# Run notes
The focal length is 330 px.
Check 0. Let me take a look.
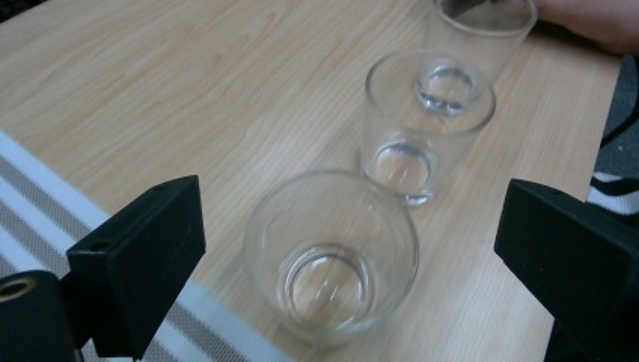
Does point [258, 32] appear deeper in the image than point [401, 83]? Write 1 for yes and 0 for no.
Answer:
1
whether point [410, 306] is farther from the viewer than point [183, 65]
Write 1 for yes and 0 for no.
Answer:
0
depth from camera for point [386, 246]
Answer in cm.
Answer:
21.8
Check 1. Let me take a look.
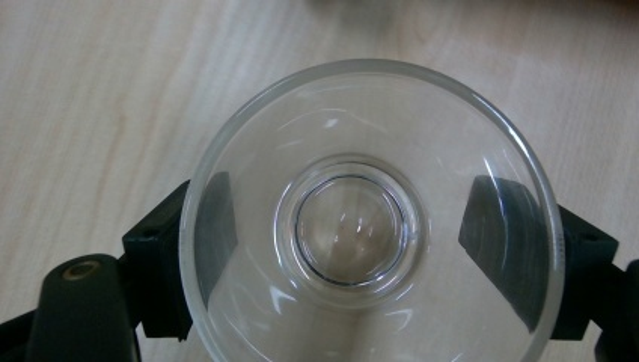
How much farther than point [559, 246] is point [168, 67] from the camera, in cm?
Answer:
9.4
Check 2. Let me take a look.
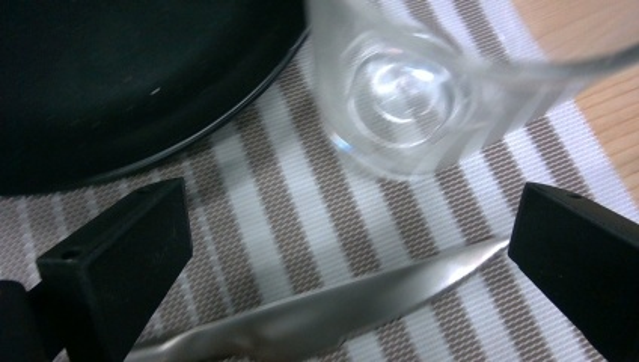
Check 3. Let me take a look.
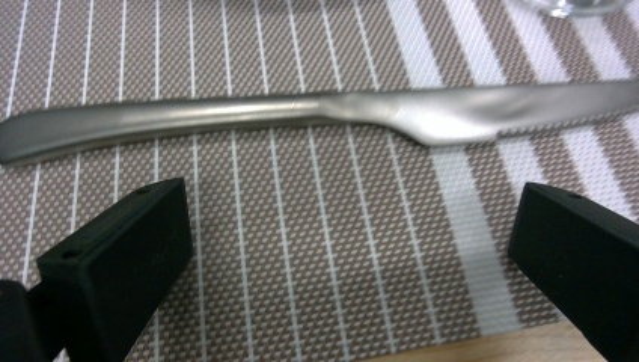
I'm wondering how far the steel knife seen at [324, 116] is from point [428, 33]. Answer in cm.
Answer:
5.5
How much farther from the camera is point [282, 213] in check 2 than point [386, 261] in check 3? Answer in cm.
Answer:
3.0
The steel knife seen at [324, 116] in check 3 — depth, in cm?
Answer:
10.8
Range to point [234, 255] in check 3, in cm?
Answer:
9.9
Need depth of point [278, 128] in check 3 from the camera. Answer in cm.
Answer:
11.2
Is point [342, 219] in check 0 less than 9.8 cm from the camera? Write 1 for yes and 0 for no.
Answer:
0
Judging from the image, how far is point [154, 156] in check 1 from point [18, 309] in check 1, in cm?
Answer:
9.6
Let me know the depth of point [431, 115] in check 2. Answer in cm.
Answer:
13.8
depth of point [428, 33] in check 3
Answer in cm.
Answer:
12.4
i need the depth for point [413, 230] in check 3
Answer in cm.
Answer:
10.1
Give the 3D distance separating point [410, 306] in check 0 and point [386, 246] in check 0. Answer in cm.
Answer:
4.0
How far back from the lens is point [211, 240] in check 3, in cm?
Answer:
10.1
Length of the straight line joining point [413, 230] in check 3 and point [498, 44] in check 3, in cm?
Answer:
8.0
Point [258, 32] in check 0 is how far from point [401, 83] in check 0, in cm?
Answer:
21.0
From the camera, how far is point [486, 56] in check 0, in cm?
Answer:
23.2
